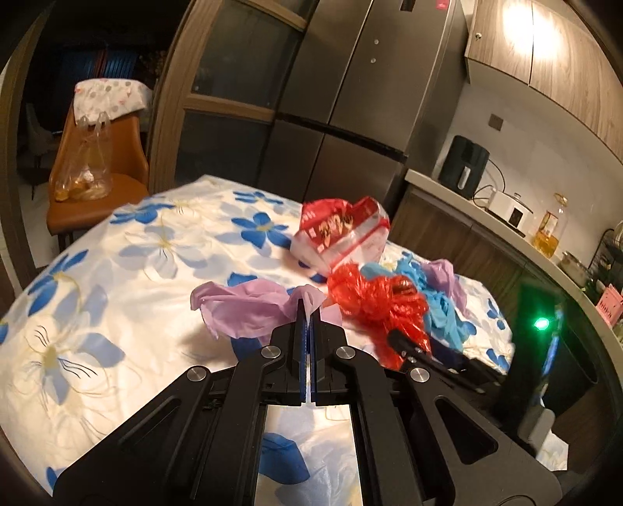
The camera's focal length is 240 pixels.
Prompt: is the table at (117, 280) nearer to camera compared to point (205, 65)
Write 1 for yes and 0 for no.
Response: 1

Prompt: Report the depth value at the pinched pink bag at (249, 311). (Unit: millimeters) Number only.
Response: 134

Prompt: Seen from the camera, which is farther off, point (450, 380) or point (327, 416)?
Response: point (327, 416)

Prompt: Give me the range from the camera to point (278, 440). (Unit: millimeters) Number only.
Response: 112

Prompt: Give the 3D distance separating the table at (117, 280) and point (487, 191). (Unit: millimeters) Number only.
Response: 1474

